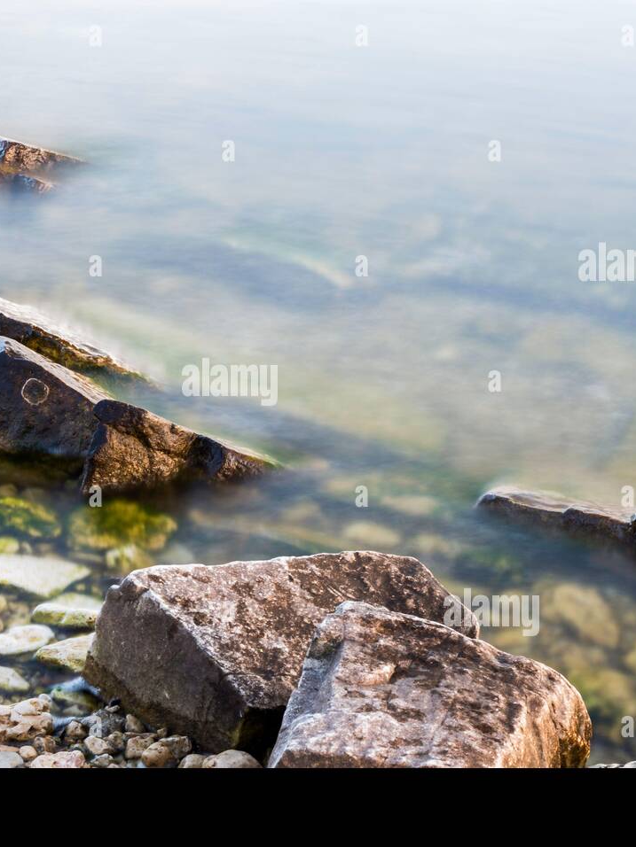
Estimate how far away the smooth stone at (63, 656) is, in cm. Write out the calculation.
Edges: (35, 653), (88, 653)
Physical size: about 26.7 cm
Size in the image = 88 - 35 = 53 px
Focal length: about 1040 px
Depth = focal length * physical size / size in the image = 1040 * 26.7 / 53 = 523.9 cm
